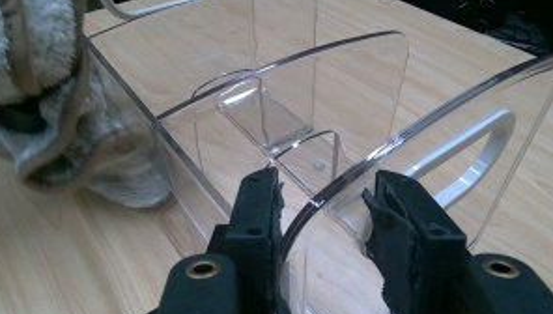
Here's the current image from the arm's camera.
What's the camera's distance to the point at (49, 57) in millimetres? Roughly is fine. Reply in plain English.
=> Somewhere near 188 millimeters.
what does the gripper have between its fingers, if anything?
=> the edge of a clear plastic panel is between its open fingers, but it doesn't look clamped.
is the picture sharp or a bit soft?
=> a bit soft and grainy
Relative to the point at (464, 273), how far back does the point at (522, 36) sit in millimetres? Roughly is fine. Reply in plain English.
=> About 1713 millimeters.
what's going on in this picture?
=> a black two-fingered gripper is positioned over a clear plastic container with dividers on a light wood surface, with a fuzzy grayish-beige fabric item at the left.
Give the depth of the point near (10, 25) relative to the camera. (in millimetres) Roughly is fine. Reply in plain English.
=> 173 millimeters, roughly.
The point at (251, 197) is how far from the camera in millimetres? Roughly is fine. Reply in plain English.
=> Roughly 92 millimeters from the viewpoint.
